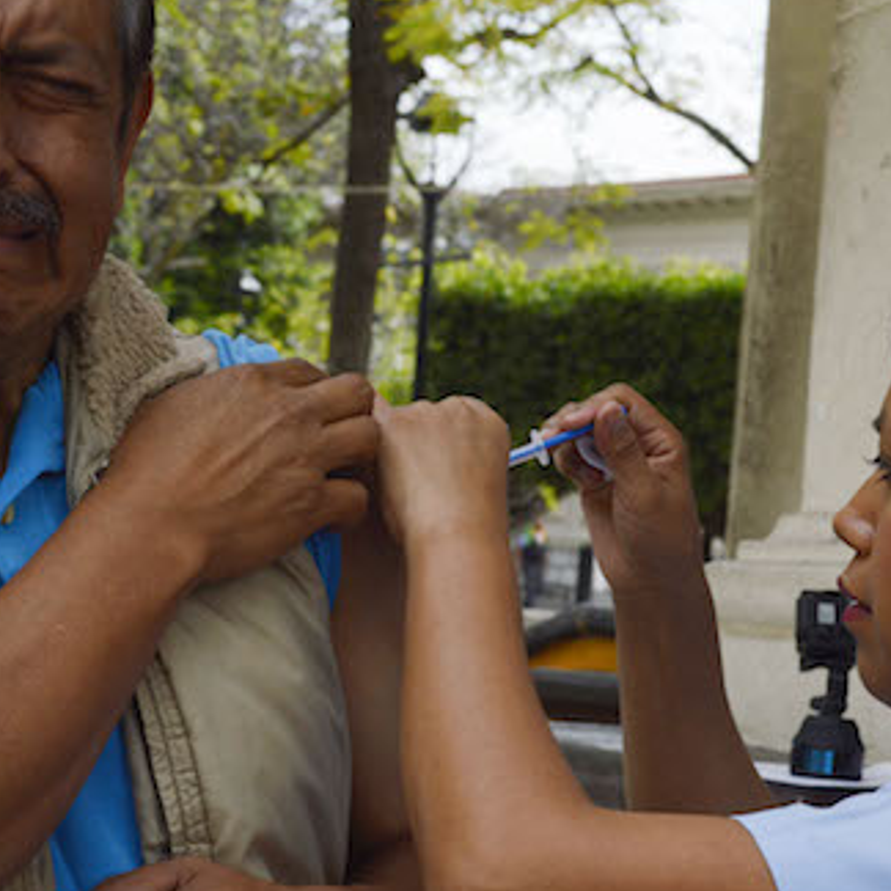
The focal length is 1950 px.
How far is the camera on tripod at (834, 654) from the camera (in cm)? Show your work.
Endpoints: (833, 589), (824, 780)
Real span ≈ 26.5 cm
Apparent span = sqrt((833 - 824)^2 + (780 - 589)^2) = 191 px
Distance = focal length * real span / apparent span = 1950 * 26.5 / 191 = 270.5 cm
